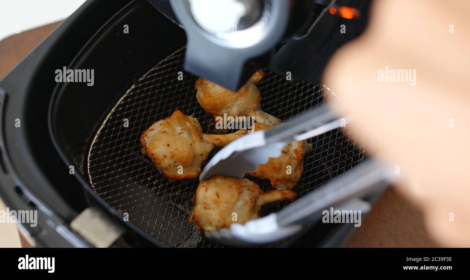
Estimate how far from the lens the crispy chicken piece at (230, 202) is.
A) 17.1 inches
B) 35.9 inches
A
Looking at this photo, what's the depth of pixel (271, 196)?
A) 17.8 inches
B) 32.0 inches
A
Can you tell how far the air fryer basket at (175, 196) is from the camera?
A) 40.7 inches
B) 18.7 inches
C) 8.6 inches
B
what is distance of the metal tongs to the camera
A) 40.2 inches
B) 23.7 inches
C) 14.0 inches
D) 68.3 inches
C
